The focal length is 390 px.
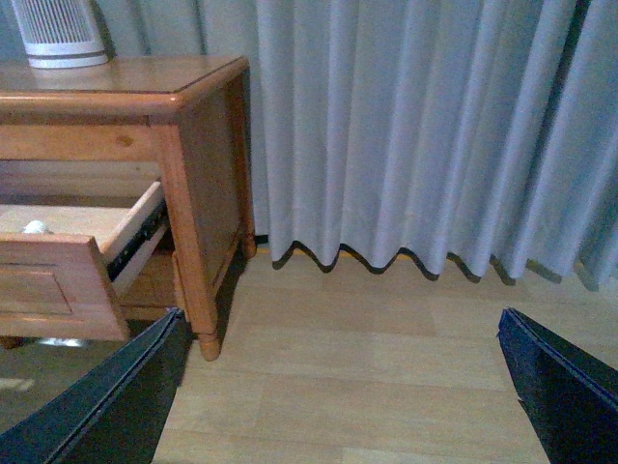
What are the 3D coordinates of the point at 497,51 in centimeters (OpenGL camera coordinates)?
(37.5, 36.8, -75.8)

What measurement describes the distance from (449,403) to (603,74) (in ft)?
2.27

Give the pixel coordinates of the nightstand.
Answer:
(203, 145)

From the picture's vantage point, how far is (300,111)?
32.84 inches

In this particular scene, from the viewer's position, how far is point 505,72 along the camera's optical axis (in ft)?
2.54

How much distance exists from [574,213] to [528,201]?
0.11 meters

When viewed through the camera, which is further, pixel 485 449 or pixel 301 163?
pixel 301 163

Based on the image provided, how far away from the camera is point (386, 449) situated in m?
0.62

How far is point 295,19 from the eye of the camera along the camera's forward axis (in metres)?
0.74

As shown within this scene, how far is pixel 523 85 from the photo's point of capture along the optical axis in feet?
2.36

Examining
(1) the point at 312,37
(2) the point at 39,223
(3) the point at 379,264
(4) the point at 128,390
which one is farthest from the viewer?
(3) the point at 379,264

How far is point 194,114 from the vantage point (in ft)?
1.81

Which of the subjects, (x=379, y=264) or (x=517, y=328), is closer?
(x=517, y=328)

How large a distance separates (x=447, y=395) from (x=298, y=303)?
376 mm

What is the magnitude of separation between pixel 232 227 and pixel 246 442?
41.8 cm

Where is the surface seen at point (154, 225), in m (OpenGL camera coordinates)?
(-0.223, 0.016, -0.556)

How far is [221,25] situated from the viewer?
0.75 metres

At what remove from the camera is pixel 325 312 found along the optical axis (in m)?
0.89
